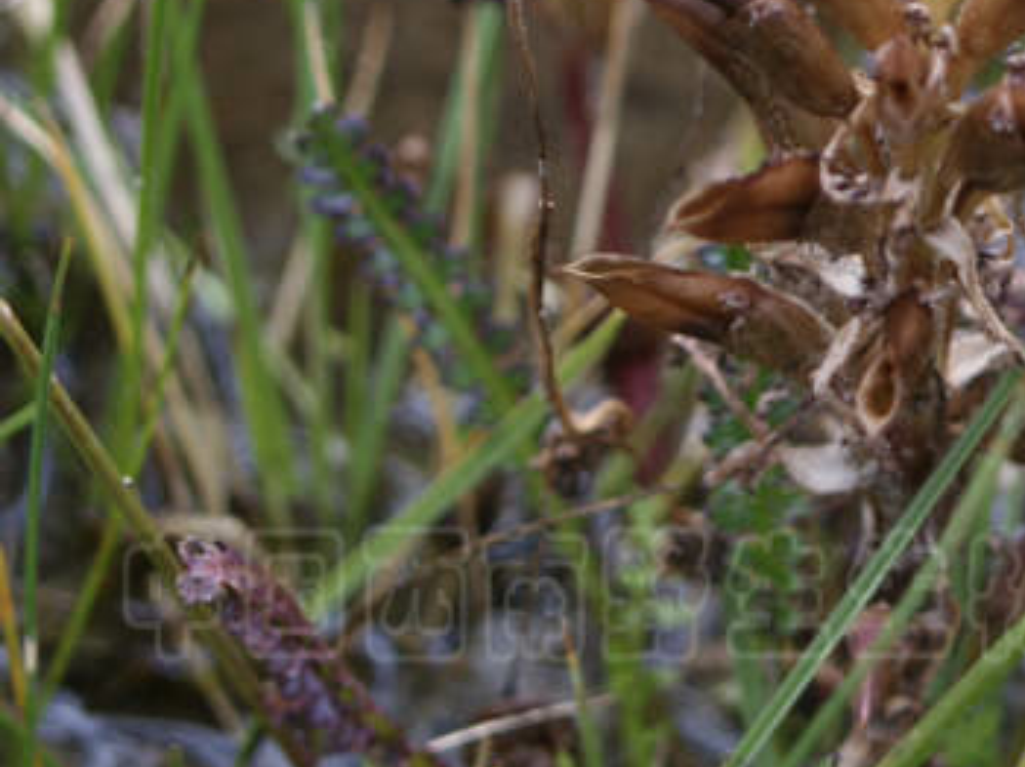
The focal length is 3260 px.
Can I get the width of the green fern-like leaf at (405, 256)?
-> 0.5 cm.
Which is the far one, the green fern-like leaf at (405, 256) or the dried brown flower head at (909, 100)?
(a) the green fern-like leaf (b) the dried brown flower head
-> (a) the green fern-like leaf
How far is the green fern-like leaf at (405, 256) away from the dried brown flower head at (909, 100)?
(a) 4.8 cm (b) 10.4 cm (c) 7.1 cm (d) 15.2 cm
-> (a) 4.8 cm
